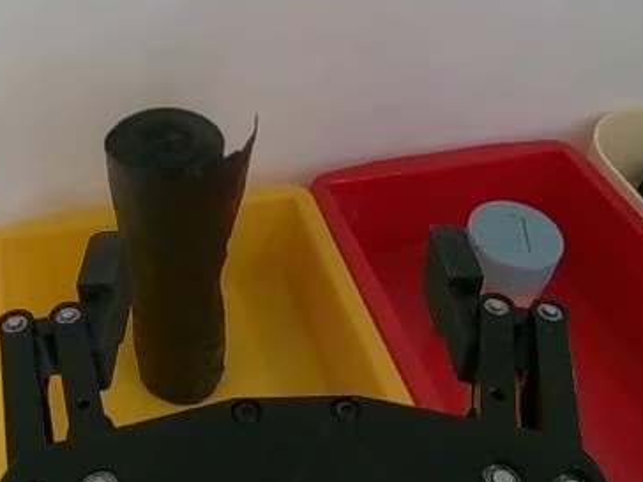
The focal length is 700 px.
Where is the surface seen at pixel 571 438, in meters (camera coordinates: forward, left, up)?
(0.131, -0.044, -0.035)

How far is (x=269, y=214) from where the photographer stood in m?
0.402

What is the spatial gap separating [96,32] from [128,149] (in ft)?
0.285

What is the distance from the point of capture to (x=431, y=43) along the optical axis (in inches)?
15.26

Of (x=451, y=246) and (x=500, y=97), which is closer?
(x=451, y=246)

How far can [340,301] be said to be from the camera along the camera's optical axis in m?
0.351

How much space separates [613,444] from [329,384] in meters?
0.150

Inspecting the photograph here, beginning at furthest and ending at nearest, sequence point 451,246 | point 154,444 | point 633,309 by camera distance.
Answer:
point 633,309 > point 451,246 > point 154,444

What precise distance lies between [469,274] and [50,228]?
0.896 ft

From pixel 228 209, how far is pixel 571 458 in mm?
193

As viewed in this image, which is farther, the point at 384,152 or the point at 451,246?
the point at 384,152

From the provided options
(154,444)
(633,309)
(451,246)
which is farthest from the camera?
(633,309)

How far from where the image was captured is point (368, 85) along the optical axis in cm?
39.5

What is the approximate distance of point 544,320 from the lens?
0.152 m

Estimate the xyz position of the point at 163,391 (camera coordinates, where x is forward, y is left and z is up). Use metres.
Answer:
(0.366, 0.083, -0.078)

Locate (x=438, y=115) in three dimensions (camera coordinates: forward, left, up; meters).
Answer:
(0.428, -0.071, 0.077)

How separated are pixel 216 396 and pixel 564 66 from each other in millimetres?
285

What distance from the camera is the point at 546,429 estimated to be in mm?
133

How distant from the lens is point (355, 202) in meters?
0.424

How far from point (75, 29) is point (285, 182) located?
6.29 inches

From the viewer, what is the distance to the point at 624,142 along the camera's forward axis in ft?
1.601

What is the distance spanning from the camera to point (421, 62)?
0.396 m

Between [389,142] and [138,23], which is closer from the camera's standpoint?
[138,23]
